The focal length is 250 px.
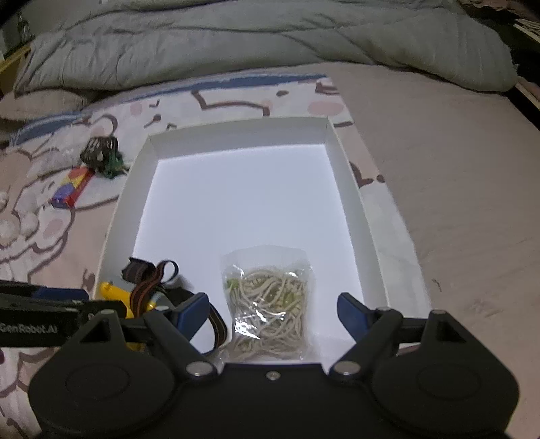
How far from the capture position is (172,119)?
0.404m

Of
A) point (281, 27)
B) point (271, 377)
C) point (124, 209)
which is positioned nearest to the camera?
point (271, 377)

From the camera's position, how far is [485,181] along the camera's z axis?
338 millimetres

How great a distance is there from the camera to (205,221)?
0.290 meters

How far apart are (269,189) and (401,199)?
0.601ft

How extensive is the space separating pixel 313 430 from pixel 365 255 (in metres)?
0.214

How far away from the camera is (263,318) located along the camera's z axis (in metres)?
0.204

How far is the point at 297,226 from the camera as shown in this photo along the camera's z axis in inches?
11.16

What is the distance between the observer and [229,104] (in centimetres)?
41.2

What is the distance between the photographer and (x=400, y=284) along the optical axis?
221 millimetres

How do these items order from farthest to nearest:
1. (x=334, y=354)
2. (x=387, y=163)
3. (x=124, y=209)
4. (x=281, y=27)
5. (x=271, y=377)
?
1. (x=281, y=27)
2. (x=387, y=163)
3. (x=124, y=209)
4. (x=334, y=354)
5. (x=271, y=377)

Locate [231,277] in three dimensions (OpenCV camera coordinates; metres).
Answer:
(-0.041, 0.039, 0.225)

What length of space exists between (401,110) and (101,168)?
1.962 feet

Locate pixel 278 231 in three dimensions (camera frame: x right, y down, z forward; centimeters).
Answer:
(0.4, -0.4, 28.1)

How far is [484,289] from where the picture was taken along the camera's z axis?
9.36 inches

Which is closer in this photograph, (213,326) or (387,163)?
(213,326)

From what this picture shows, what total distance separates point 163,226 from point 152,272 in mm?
91

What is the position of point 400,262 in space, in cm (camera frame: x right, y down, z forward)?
(12.7, 2.8, 23.1)

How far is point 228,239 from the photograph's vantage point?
27.6 cm

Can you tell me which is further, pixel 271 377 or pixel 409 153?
pixel 409 153

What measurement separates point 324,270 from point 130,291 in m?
0.190

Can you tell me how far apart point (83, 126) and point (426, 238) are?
69.9 cm
